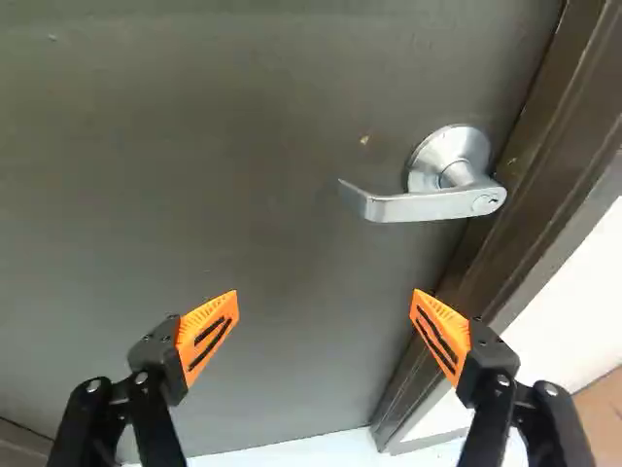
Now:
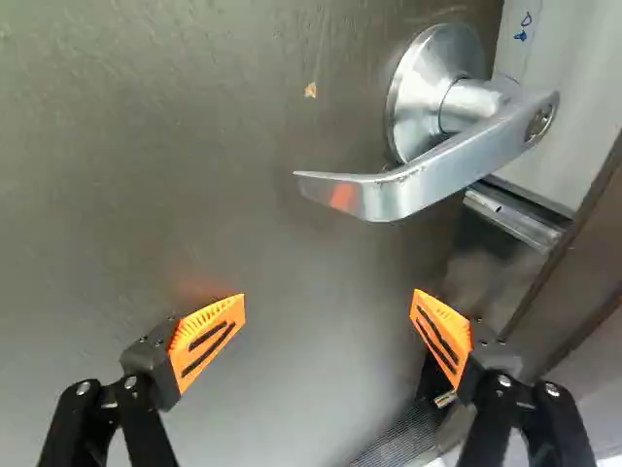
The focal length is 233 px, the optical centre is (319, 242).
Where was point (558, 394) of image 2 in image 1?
on the gripper
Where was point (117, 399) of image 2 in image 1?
on the gripper
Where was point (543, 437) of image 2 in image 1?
on the gripper
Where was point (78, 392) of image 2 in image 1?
on the gripper
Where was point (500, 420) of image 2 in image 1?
on the gripper
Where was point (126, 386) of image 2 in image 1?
on the gripper
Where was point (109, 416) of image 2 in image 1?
on the gripper
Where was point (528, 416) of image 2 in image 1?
on the gripper
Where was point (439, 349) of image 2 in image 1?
on the gripper
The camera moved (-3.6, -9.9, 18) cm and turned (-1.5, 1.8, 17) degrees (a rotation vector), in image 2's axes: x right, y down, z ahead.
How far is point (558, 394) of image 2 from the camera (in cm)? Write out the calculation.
Same point in image 1: it moves with the camera, so can't triangulate
Depth ≈ 9.5 cm
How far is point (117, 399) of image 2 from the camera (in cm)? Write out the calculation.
Same point in image 1: it moves with the camera, so can't triangulate
Depth ≈ 9.7 cm
